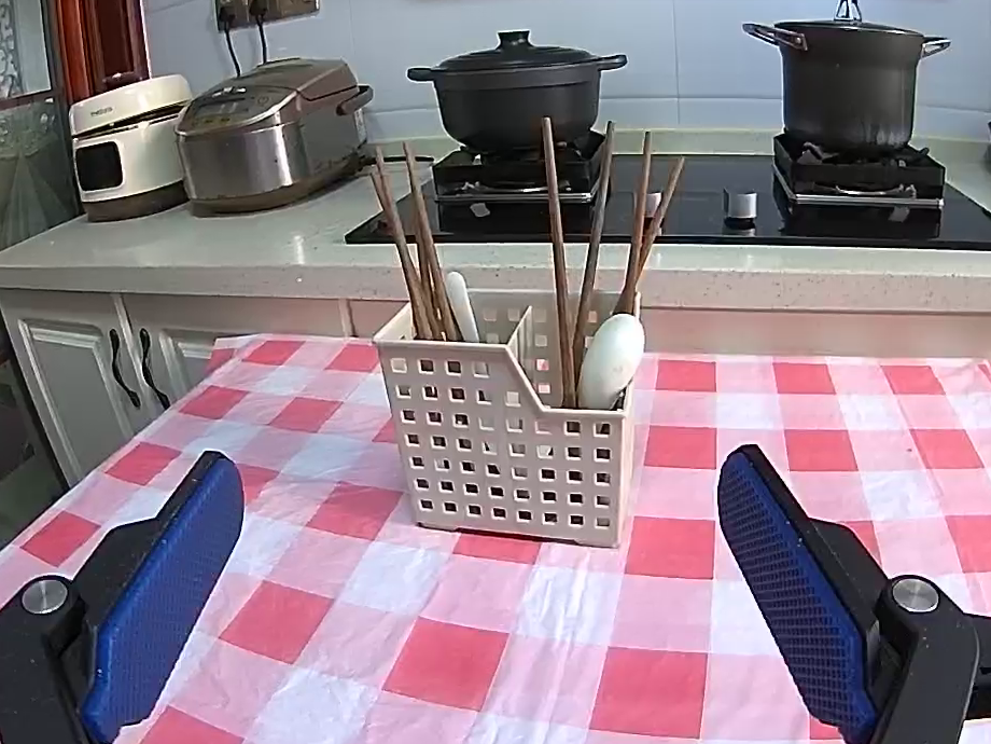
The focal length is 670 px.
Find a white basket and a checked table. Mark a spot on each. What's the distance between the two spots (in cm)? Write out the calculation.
White basket: at (506, 441), depth ≈ 38.3 cm
Checked table: at (479, 705), depth ≈ 29.3 cm
Gap across the image ≈ 12.5 cm
Depth gap = 38.3 − 29.3 = 9.0 cm
Total distance = √(gap across the image² + depth gap²) = √(12.5² + 9.0²) = 15.4 cm
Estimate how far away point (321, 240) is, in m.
0.79
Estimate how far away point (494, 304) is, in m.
0.44
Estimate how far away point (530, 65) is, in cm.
79.0
